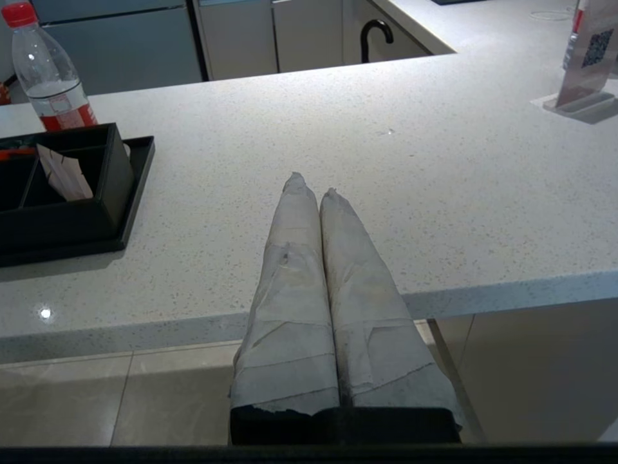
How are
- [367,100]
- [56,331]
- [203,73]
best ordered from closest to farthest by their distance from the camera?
[56,331]
[367,100]
[203,73]

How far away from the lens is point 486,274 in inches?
14.05

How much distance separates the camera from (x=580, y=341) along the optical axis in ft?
1.938

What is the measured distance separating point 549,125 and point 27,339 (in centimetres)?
63.7

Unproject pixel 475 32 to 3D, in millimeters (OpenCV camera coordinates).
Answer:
(339, -408, 862)

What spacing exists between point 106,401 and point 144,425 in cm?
15.4

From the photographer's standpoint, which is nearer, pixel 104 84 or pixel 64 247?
pixel 64 247

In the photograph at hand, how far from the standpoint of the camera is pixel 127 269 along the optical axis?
39.5cm

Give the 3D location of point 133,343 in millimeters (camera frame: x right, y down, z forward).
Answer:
(-156, 99, 353)

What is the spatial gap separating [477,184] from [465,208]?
4.7cm

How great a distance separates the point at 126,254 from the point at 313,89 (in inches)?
17.17

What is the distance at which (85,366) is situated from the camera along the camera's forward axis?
1.272 metres

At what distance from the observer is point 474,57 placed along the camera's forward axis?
754mm

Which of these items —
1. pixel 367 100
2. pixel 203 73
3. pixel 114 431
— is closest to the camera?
pixel 367 100

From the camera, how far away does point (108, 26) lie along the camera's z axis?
1708mm

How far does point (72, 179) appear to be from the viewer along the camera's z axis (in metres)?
0.402

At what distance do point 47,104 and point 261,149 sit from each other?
264 millimetres

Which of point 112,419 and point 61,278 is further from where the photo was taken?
point 112,419

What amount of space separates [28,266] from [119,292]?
0.121 m

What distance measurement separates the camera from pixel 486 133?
1.776ft

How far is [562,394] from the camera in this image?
65.1 cm

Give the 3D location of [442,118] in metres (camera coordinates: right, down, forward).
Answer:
(0.183, -0.156, 0.582)
